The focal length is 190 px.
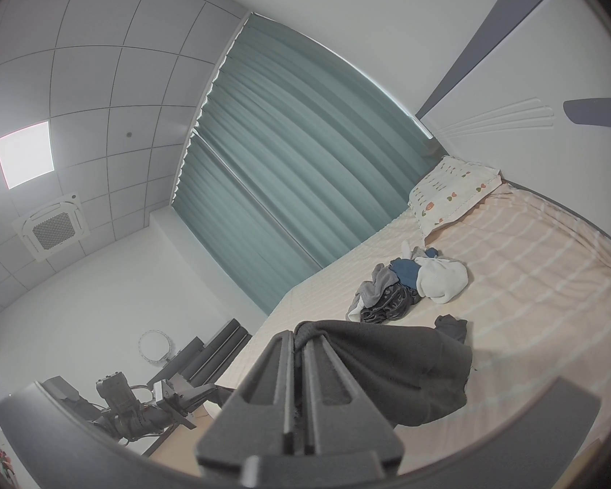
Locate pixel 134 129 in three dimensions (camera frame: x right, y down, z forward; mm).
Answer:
(-1883, -1257, 1366)

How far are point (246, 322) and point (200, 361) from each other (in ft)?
3.241

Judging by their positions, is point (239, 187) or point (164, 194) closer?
point (239, 187)

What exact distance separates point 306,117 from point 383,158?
0.808 metres

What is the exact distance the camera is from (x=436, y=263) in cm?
50.2

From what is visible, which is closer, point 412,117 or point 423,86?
point 423,86

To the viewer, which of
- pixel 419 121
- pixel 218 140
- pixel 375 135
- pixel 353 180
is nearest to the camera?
pixel 419 121

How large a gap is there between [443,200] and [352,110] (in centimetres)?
120.2

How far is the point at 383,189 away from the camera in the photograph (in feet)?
5.303

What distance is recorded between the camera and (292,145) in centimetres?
174.0

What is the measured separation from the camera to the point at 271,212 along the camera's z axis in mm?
2207

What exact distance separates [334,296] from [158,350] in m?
2.864

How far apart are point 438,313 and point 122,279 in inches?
149.47

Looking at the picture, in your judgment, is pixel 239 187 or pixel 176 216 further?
pixel 176 216

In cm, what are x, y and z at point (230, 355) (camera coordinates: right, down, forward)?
(-109.6, 167.7, 246.9)

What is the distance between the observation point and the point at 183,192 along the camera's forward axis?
2745 mm

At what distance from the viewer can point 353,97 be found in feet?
4.371

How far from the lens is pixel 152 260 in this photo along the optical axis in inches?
106.77

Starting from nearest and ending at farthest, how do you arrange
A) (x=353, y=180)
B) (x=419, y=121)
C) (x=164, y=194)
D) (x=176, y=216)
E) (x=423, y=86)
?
1. (x=423, y=86)
2. (x=419, y=121)
3. (x=353, y=180)
4. (x=164, y=194)
5. (x=176, y=216)

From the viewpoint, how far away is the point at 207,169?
2.304 meters

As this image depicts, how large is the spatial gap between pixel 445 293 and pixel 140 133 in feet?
9.372

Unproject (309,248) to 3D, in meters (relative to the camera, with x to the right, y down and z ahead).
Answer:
(0.046, 0.046, 2.235)

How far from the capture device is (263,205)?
2.205 metres
